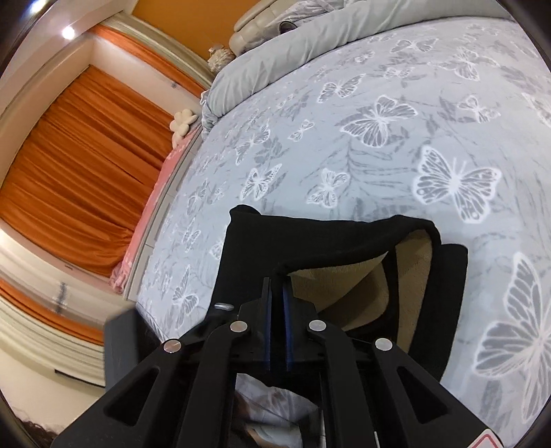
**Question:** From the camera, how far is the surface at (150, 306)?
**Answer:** 625mm

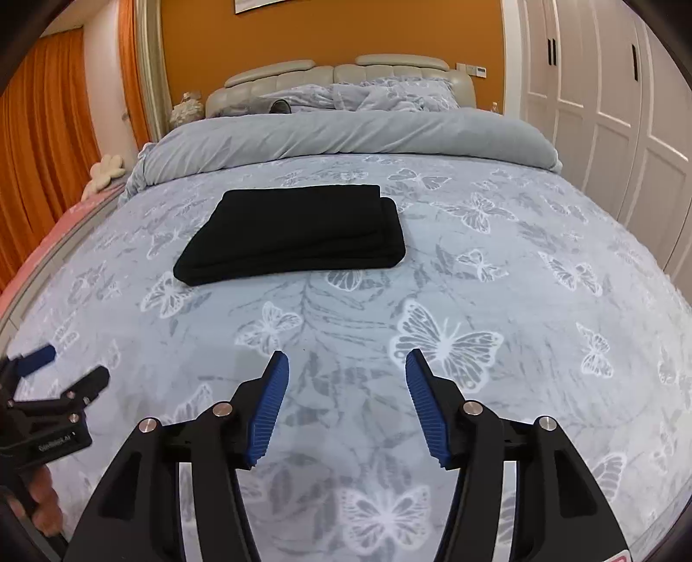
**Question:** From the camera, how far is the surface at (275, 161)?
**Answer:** 816mm

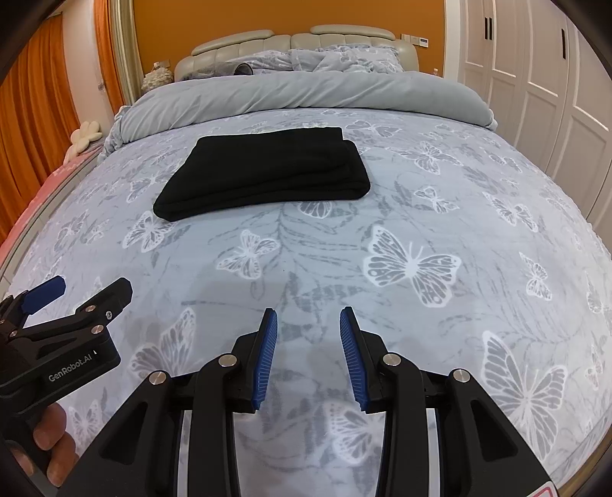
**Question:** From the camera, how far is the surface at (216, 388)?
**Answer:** 64mm

